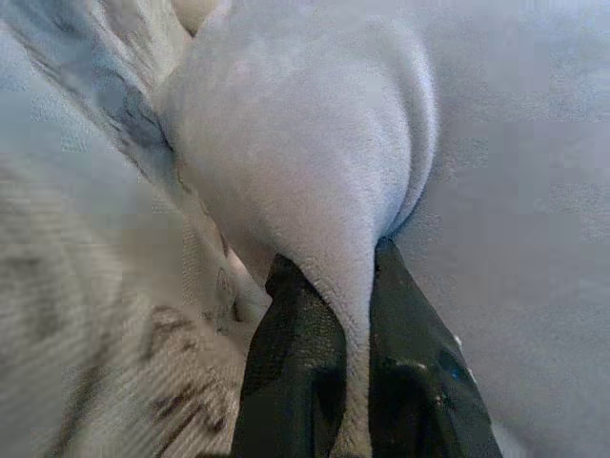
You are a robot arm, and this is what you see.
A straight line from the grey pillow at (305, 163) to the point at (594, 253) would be 6.8 cm long.
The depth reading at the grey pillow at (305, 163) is 7.8 cm.
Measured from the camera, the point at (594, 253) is 8.7 cm away.
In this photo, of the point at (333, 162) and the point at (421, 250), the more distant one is the point at (421, 250).
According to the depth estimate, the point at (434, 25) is 10.2 cm from the camera.
